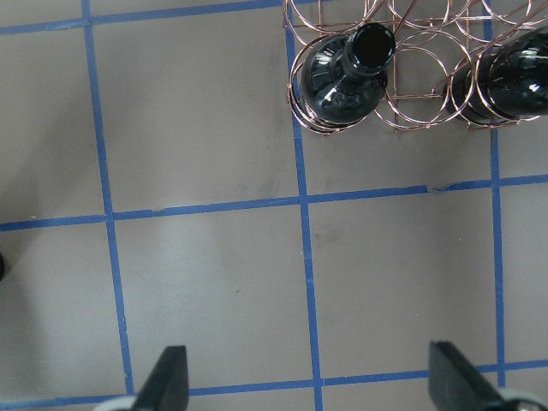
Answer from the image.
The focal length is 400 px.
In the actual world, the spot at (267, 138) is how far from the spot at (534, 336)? ~42.3 cm
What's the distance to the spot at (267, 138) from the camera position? Around 48.5 cm.
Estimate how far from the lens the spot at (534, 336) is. The camera is 50.3 cm from the spot at (534, 336).
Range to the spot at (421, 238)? 49.4 cm or so.
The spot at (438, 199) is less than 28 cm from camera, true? No
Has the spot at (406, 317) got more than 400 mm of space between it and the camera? Yes
